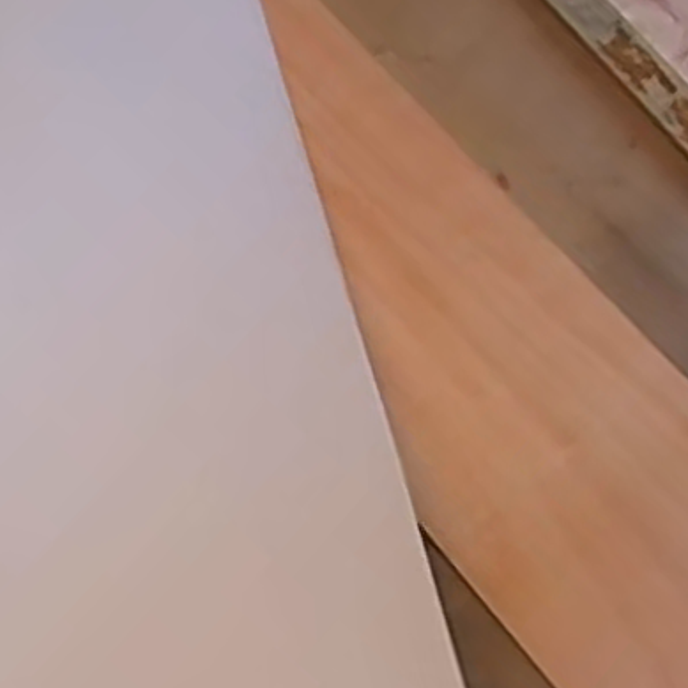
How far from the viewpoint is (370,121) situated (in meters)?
0.787

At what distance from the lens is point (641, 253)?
0.763 meters

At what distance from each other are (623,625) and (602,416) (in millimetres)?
132

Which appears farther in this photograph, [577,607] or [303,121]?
[303,121]

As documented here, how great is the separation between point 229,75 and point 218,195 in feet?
0.347

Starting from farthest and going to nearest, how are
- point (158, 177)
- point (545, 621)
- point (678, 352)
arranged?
point (158, 177) → point (678, 352) → point (545, 621)

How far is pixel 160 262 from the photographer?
2.536ft

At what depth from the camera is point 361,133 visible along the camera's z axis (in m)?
0.785

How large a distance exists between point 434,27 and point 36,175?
1.079ft

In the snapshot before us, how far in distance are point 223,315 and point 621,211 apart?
11.56 inches

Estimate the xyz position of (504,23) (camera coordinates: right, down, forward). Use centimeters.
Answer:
(12.6, -25.0, 84.1)

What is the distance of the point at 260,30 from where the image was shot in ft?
2.723

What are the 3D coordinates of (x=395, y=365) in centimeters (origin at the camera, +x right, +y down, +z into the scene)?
(3.4, 1.4, 72.0)

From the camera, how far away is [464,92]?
0.825 metres

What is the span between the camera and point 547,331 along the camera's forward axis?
28.88 inches

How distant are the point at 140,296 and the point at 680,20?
1.506 feet

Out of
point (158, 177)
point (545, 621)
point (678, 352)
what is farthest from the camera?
point (158, 177)

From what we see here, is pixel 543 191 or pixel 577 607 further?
pixel 543 191

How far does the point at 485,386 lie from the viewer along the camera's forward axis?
717 mm

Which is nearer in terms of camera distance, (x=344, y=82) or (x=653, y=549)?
(x=653, y=549)

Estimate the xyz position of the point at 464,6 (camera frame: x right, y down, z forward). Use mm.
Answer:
(95, -266, 849)

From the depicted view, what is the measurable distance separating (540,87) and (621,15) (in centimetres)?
8.6

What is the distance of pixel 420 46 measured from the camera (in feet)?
2.737
